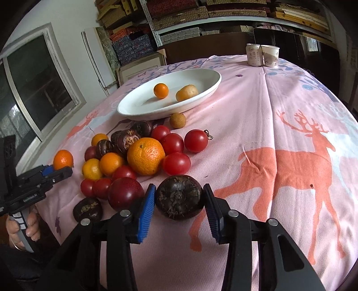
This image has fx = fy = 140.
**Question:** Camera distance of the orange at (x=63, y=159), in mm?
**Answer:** About 164 mm.

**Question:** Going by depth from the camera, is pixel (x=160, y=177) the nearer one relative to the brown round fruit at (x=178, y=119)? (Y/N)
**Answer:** Y.

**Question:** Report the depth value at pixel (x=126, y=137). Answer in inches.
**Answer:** About 7.1 in.

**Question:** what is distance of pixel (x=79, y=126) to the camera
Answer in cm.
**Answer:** About 39.9 cm.

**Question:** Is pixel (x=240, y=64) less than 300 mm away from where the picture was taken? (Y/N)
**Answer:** N.

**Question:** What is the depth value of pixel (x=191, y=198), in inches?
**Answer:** About 4.1 in.

